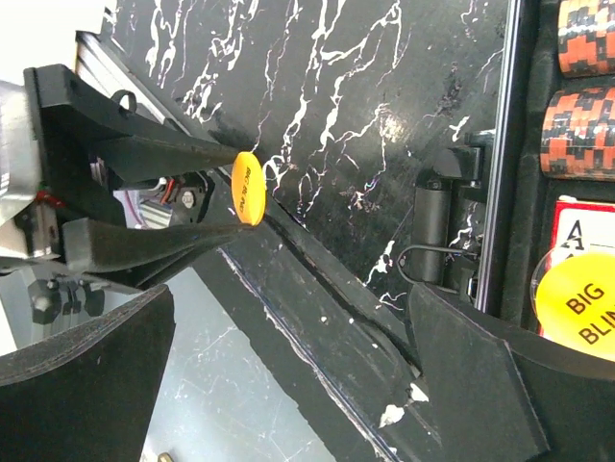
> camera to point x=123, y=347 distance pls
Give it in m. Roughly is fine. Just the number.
0.10
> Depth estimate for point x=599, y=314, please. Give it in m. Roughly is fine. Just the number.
0.18
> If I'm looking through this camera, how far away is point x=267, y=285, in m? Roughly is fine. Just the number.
0.40
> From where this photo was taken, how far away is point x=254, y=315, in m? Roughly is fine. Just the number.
0.42
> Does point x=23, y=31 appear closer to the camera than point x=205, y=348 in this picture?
no
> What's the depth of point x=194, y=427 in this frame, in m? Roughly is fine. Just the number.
0.53
